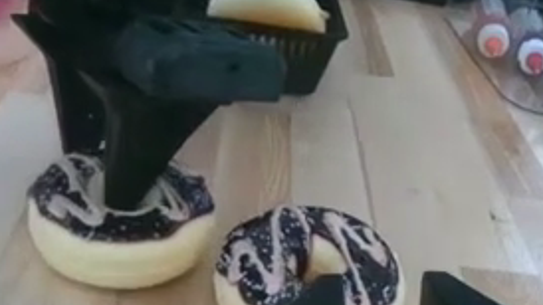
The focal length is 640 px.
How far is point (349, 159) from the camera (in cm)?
40.9
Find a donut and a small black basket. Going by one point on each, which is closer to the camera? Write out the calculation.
Donut: pixel (294, 246), depth ≈ 28.3 cm
Small black basket: pixel (308, 48), depth ≈ 43.4 cm
Depths: 28.3 < 43.4
Closer: donut
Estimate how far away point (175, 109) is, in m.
0.267
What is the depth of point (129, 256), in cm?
27.5
